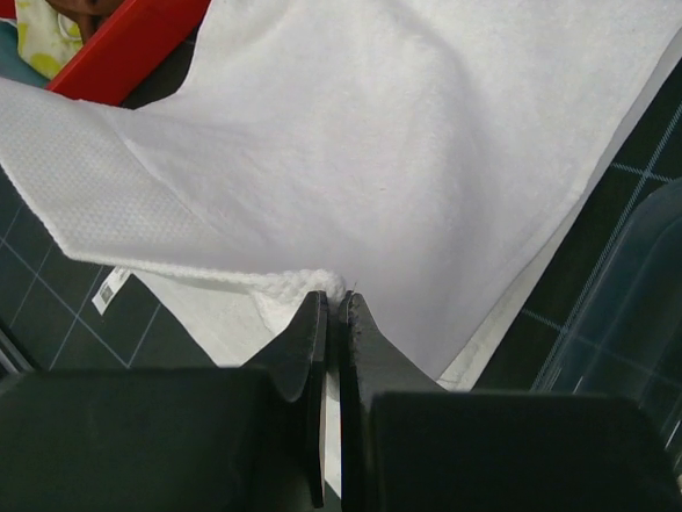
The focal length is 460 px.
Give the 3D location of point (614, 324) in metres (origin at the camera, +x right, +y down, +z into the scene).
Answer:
(0.159, 0.040, 0.262)

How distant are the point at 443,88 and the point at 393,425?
318 millimetres

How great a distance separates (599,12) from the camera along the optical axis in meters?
0.29

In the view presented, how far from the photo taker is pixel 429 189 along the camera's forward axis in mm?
290

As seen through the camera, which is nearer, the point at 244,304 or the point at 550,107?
the point at 550,107

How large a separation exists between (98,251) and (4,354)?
415mm

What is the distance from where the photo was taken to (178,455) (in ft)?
0.10

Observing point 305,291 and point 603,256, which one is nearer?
point 305,291

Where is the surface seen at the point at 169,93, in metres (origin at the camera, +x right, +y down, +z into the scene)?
(-0.190, -0.180, 0.500)

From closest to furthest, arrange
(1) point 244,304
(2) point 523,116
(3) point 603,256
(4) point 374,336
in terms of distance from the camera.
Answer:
(4) point 374,336 → (3) point 603,256 → (2) point 523,116 → (1) point 244,304

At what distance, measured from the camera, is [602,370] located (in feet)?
0.85

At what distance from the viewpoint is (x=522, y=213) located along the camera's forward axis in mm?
287

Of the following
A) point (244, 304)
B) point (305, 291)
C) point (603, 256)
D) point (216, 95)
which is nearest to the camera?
point (305, 291)

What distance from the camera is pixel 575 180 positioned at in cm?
28.1

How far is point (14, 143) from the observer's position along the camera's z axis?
27.4 cm

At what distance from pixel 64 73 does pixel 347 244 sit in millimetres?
379

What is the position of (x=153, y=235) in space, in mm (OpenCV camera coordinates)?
(-106, -12, 256)

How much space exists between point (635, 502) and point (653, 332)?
10.76 inches

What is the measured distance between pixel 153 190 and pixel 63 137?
0.241ft

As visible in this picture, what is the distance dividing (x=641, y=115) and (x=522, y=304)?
13.8 cm

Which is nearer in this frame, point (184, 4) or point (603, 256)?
point (603, 256)

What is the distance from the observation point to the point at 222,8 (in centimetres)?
42.1

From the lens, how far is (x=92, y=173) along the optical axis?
28.0 cm
